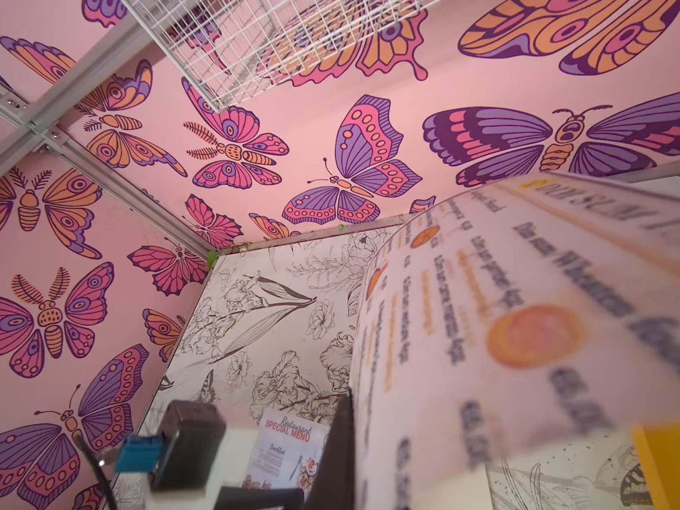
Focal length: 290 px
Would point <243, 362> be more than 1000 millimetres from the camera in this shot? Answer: No.
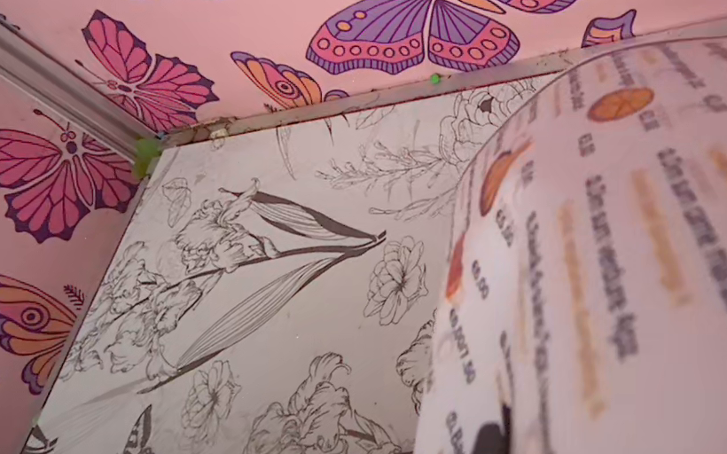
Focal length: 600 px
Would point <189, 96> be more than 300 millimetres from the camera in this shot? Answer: Yes.
